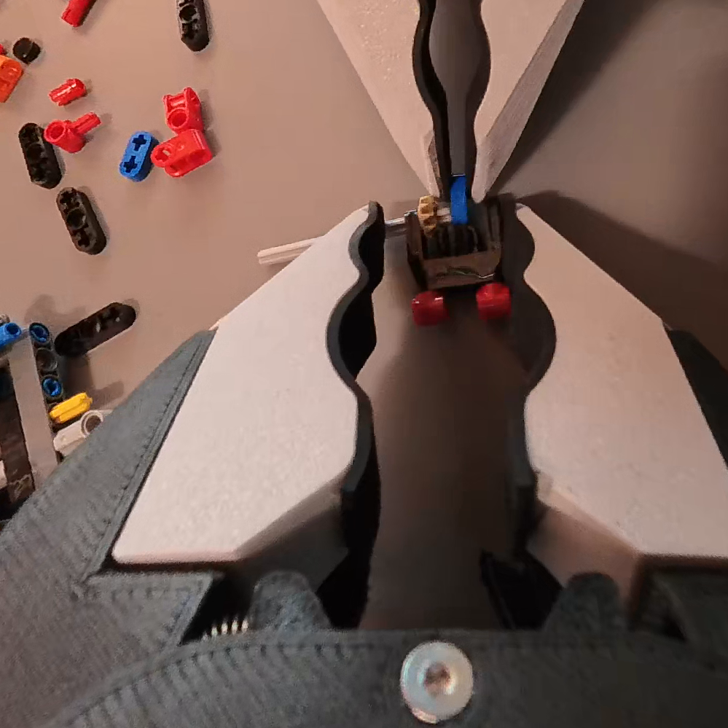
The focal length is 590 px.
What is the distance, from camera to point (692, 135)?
0.134 meters

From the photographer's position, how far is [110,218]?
18.6cm

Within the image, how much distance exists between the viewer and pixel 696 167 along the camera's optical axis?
0.438ft

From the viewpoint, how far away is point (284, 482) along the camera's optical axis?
7.5cm

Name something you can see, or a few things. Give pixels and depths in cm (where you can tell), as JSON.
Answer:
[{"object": "grey axle", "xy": [288, 249]}, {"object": "table", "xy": [272, 43], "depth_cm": 17.5}, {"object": "small black lego assembly", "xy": [450, 259], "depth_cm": 14.2}, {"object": "tan gear", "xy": [428, 208], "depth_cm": 14.5}]

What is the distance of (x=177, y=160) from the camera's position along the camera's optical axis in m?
0.172

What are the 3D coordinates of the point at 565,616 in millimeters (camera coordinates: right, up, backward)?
(20, -24, -59)

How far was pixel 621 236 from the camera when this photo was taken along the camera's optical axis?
138 mm

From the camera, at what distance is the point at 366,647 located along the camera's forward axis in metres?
0.056

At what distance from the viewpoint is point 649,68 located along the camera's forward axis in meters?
0.139
